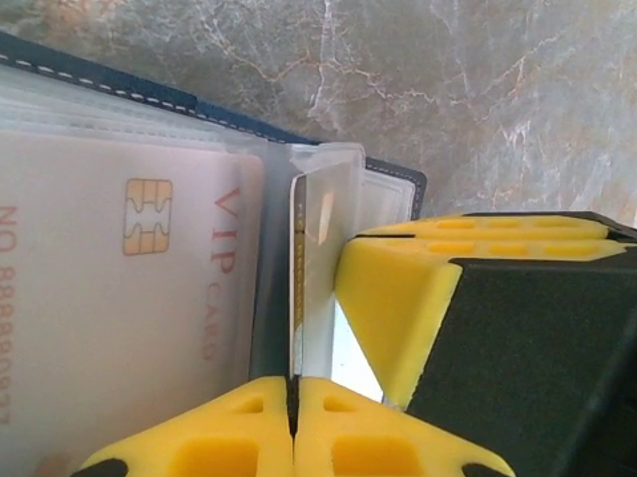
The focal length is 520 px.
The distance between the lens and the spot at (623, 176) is forty-four centimetres.
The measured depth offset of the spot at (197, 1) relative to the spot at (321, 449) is three centimetres.
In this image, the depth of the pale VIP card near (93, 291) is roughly nine centimetres.
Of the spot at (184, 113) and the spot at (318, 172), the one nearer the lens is the spot at (184, 113).
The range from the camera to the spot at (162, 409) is ten centimetres.
